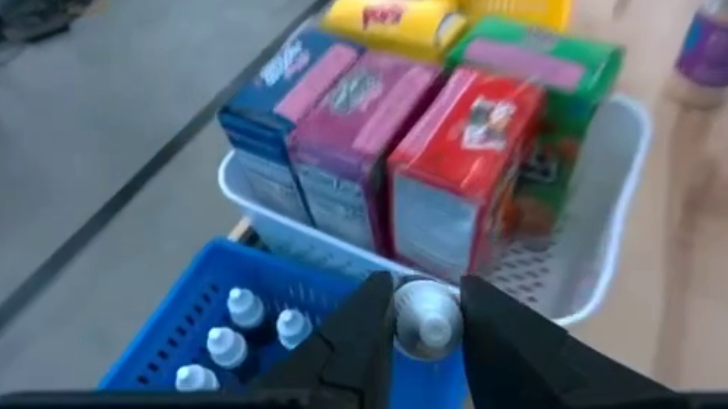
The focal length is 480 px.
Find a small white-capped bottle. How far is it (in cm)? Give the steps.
Position in the image: (424, 317)
Edge pixels: (427, 279), (427, 360)
Size in pixels = 360 - 279 = 81 px
Physical size ≈ 1.6 cm
Depth = focal length × physical size / size in pixels = 480 × 1.6 / 81 = 9.5 cm
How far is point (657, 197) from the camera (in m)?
0.313
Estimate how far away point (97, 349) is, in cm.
119.1
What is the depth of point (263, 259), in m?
0.238
